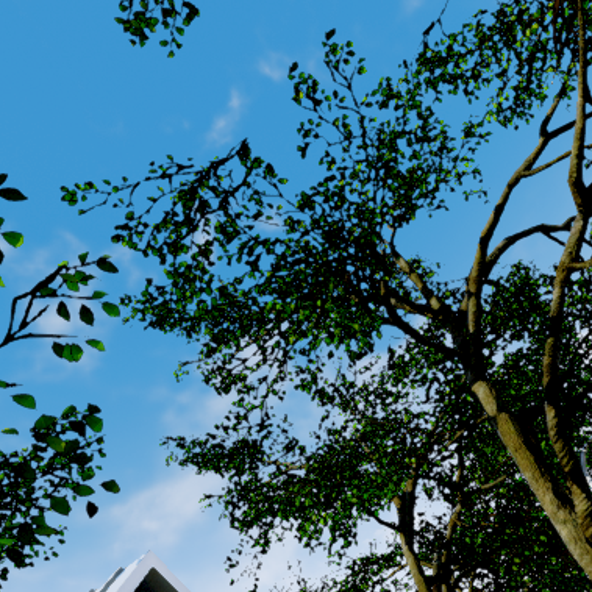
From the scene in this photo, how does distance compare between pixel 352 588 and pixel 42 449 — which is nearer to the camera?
pixel 42 449

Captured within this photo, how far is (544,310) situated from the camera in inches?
450

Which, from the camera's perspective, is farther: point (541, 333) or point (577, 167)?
point (541, 333)

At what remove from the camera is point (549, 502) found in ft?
22.1

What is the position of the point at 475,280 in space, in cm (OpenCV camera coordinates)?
(353, -28, 936)

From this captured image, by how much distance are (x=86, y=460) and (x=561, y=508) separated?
736cm

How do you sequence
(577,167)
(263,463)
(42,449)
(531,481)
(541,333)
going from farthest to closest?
(263,463), (541,333), (531,481), (577,167), (42,449)

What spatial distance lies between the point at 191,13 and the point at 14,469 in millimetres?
7237

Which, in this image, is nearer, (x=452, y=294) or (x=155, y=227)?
(x=155, y=227)

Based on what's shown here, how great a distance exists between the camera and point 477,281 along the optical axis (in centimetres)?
934

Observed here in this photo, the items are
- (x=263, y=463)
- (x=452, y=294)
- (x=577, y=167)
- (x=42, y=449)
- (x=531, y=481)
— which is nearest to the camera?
(x=42, y=449)

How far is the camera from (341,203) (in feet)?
26.8

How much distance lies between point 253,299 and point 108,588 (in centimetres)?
380

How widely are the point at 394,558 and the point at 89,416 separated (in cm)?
2998

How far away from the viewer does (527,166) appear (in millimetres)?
10003

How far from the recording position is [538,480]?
273 inches

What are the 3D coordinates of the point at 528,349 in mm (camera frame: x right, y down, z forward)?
(5189, 1191, 10373)

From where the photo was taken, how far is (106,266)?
1.85 meters

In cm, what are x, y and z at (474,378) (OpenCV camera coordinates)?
(319, 148, 838)

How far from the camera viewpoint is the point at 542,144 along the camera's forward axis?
9966 mm

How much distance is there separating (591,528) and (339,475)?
5.60 m

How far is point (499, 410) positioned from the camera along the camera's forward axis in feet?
25.4

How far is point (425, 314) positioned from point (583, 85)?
624 centimetres
